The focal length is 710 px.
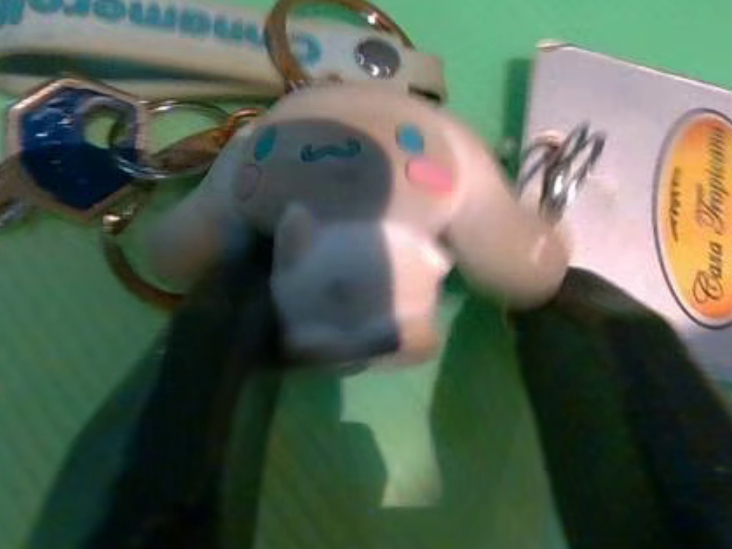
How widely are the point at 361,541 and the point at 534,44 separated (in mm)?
89

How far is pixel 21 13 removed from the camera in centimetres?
9.4

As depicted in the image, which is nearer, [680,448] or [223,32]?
[680,448]

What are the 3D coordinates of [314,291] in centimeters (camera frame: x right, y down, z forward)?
(-0.6, 0.2, 8.8)

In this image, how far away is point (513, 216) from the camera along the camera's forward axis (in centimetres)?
9.4

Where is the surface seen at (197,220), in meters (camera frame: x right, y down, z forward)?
(-0.022, -0.007, 0.093)

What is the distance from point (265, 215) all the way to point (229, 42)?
2.8 centimetres

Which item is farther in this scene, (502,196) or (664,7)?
(664,7)

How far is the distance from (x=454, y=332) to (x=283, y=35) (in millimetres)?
49

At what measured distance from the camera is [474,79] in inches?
4.77

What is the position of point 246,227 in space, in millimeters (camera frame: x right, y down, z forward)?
(-15, -6, 89)

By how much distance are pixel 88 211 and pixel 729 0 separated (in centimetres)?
12.9

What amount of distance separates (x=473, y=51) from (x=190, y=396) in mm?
81

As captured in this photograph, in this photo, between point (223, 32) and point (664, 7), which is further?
point (664, 7)

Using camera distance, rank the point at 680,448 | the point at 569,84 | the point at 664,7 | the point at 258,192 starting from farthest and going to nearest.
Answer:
the point at 664,7
the point at 569,84
the point at 258,192
the point at 680,448

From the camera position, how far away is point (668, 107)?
11.4cm

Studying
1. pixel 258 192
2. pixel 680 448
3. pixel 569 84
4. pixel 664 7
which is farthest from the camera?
pixel 664 7

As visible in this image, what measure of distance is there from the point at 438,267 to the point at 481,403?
25mm

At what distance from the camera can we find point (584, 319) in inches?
3.40

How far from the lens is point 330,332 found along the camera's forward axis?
0.287ft

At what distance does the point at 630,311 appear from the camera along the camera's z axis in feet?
0.284

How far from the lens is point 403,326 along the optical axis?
0.280ft

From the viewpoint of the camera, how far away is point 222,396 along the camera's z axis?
7.5 cm
